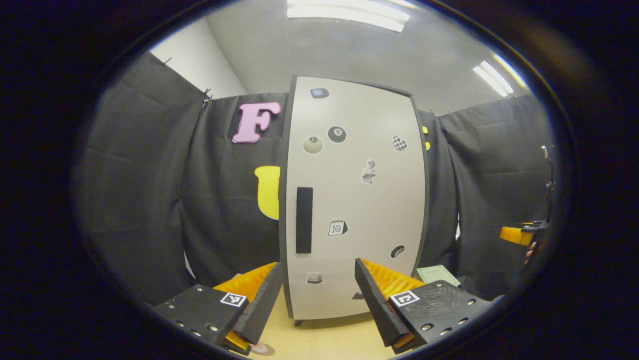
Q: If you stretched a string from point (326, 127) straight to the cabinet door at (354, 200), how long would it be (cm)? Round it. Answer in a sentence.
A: Measured point to point, point (326, 127) and the cabinet door at (354, 200) are 19cm apart.
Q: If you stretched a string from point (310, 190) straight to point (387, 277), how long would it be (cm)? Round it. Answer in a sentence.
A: Measured point to point, point (310, 190) and point (387, 277) are 24cm apart.
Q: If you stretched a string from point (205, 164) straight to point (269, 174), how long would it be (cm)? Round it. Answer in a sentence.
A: Measured point to point, point (205, 164) and point (269, 174) are 44cm apart.
